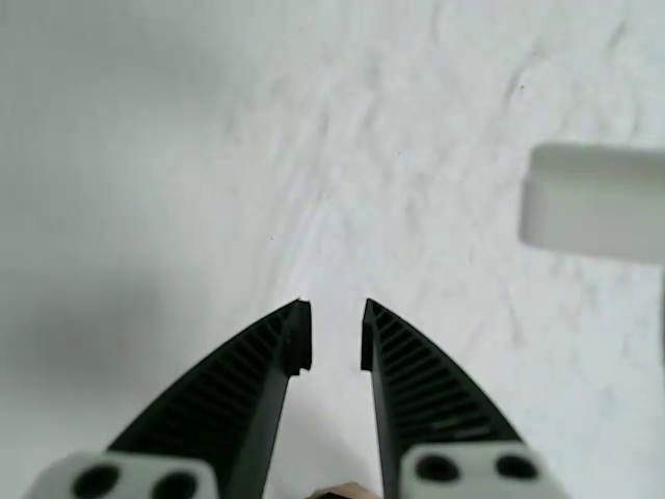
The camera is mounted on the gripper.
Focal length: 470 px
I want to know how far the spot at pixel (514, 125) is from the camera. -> 8.0 inches
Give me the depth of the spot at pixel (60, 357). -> 9.2 inches
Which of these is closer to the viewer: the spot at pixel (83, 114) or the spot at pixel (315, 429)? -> The spot at pixel (83, 114)
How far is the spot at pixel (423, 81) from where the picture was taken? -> 7.9 inches
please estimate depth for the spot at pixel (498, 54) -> 7.8 inches
